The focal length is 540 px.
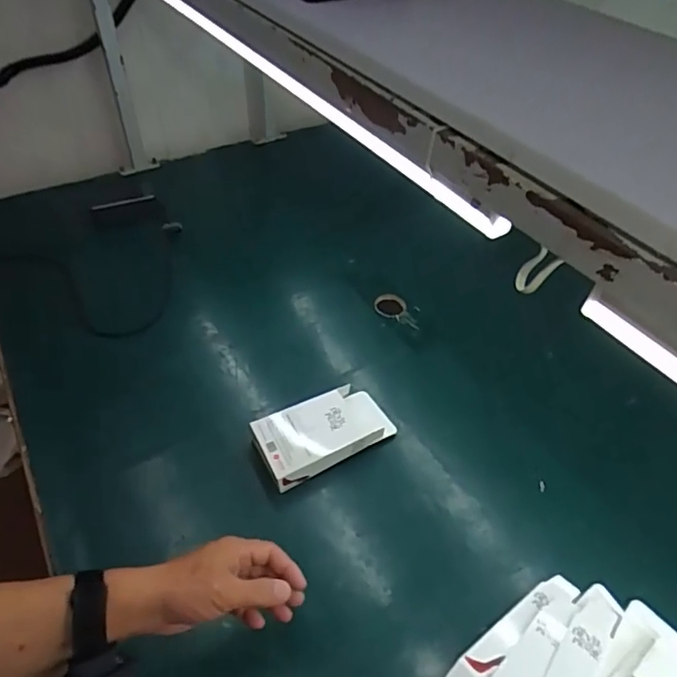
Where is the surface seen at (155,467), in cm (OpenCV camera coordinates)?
(-24.6, 17.4, 73.2)

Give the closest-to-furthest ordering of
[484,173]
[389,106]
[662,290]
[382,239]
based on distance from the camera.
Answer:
[662,290] < [484,173] < [389,106] < [382,239]

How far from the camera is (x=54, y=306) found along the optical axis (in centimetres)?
89.7

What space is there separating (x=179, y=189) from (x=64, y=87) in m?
0.285

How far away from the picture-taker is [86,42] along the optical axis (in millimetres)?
1019

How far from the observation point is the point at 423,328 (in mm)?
887

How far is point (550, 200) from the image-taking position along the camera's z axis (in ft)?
1.116

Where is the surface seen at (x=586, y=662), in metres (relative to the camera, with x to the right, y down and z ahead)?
(0.245, 0.320, 0.530)

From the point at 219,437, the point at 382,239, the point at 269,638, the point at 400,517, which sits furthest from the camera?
the point at 382,239

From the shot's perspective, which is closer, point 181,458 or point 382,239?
point 181,458

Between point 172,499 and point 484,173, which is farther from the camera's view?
point 172,499

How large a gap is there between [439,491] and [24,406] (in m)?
0.628

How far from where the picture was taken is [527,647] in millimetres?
558

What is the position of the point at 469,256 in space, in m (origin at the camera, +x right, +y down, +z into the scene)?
(0.204, -0.128, 0.835)

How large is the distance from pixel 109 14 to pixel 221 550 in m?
0.975

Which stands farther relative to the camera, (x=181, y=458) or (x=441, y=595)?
(x=181, y=458)

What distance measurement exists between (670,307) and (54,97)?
3.926 ft

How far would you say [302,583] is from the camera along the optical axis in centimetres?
51.8

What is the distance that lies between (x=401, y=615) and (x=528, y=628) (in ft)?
0.446

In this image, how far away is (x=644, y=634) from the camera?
21.13 inches

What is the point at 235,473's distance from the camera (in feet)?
2.385

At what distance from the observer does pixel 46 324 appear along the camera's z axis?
894mm

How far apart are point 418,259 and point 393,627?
532mm
